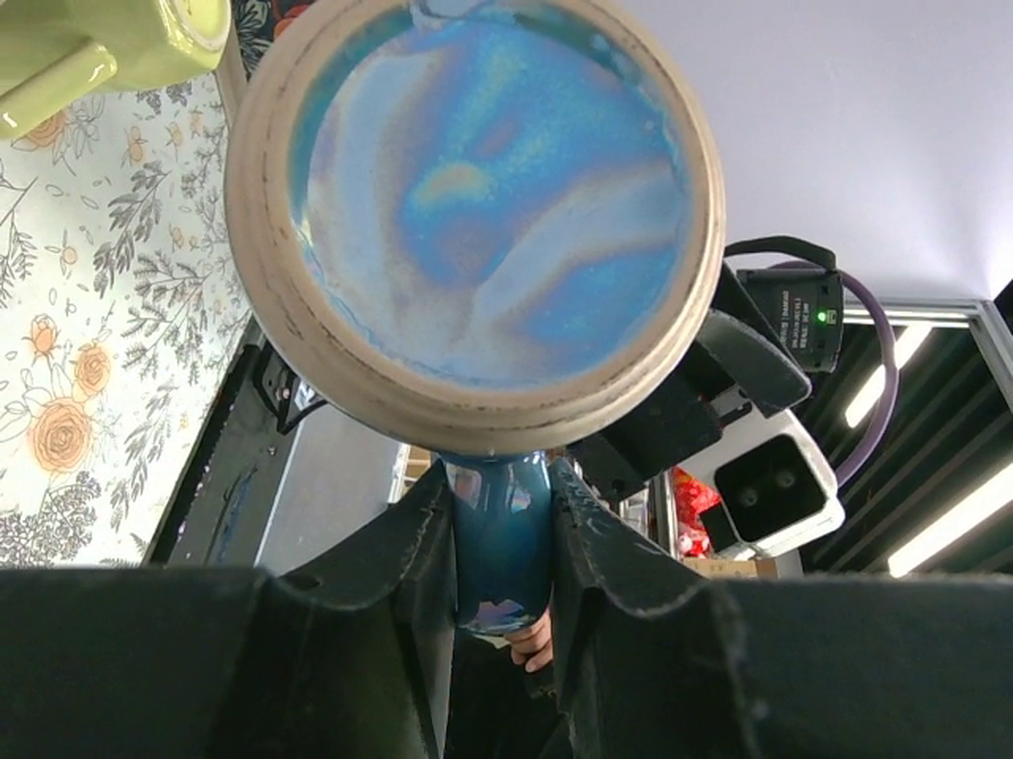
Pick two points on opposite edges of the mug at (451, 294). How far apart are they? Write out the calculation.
Actual size ≈ 7.5 cm
Edges: (313, 386), (704, 126)
Size in pixels = √((704 - 313)² + (386 - 126)²) = 470 px
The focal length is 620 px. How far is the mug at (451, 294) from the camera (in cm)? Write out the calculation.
Depth = focal length × actual size / size in pixels = 620 × 7.5 / 470 = 9.9 cm
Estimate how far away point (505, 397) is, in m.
0.093
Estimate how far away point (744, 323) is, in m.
0.234
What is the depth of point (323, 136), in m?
0.097
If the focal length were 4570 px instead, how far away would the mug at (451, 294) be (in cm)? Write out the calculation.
Depth = focal length × actual size / size in pixels = 4570 × 7.5 / 470 = 72.9 cm
